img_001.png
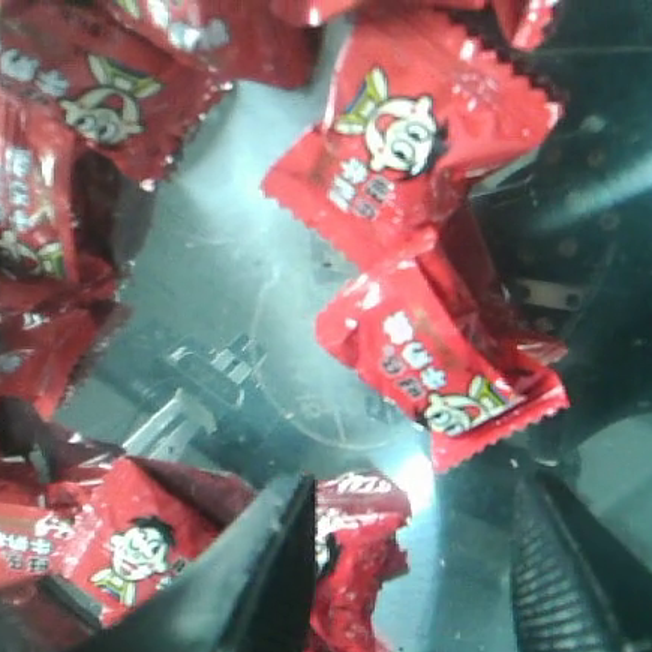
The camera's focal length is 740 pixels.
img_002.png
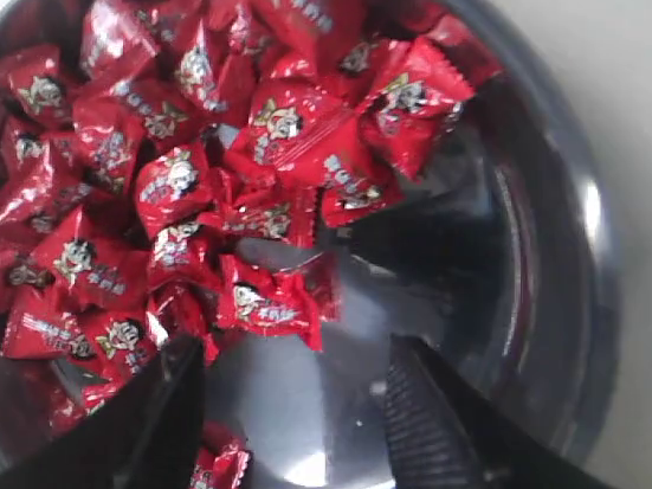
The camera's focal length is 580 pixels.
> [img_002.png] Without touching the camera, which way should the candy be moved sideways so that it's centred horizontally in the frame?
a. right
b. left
a. right
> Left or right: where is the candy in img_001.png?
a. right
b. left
a. right
